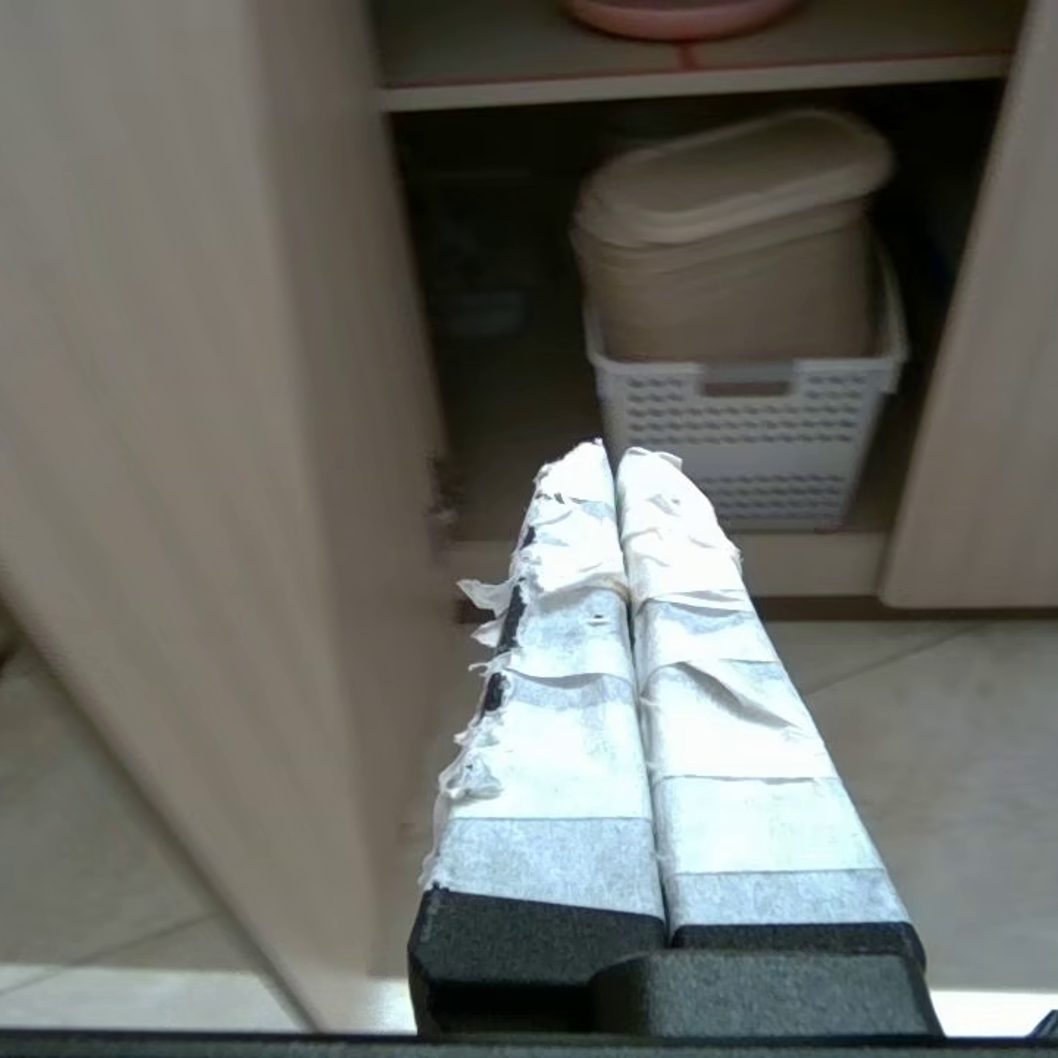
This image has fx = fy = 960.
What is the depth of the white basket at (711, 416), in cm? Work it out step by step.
True size ≈ 24.1 cm
Edges: (606, 432), (893, 391)
Size in pixels = √((893 - 606)² + (432 - 391)²) = 290 px
Distance from the camera = focal length · true size / size in pixels = 960 · 24.1 / 290 = 79.8 cm
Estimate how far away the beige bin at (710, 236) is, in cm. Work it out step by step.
True size ≈ 23.3 cm
Edges: (573, 239), (867, 233)
Size in pixels = √((867 - 573)² + (239 - 233)²) = 294 px
Distance from the camera = focal length · true size / size in pixels = 960 · 23.3 / 294 = 76.1 cm
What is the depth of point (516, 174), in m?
1.25
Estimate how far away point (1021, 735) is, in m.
0.83
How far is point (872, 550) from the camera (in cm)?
85.6
